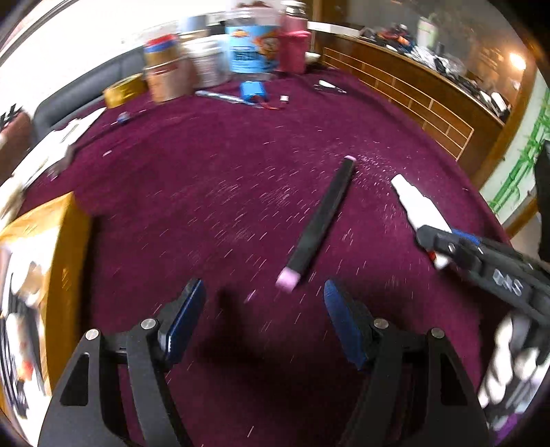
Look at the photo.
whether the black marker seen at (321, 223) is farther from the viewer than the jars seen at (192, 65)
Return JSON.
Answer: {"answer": false}
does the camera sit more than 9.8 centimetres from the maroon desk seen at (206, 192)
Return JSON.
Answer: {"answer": true}
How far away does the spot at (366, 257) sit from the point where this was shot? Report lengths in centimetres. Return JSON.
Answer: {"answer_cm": 14.9}
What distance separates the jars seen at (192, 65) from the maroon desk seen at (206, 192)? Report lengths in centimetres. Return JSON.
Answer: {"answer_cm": 29.4}
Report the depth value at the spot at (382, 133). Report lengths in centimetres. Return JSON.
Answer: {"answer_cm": 25.1}
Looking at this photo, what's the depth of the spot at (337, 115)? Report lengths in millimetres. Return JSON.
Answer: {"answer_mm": 271}
